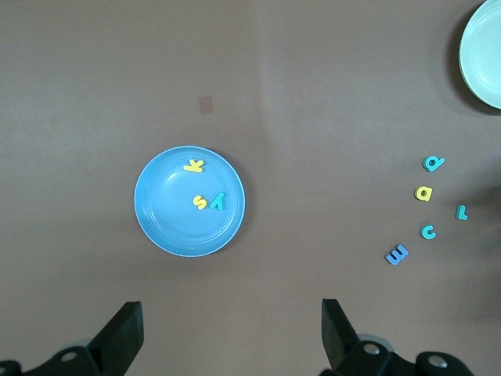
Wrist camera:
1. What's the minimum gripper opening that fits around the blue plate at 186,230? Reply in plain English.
About 19.6 cm across.
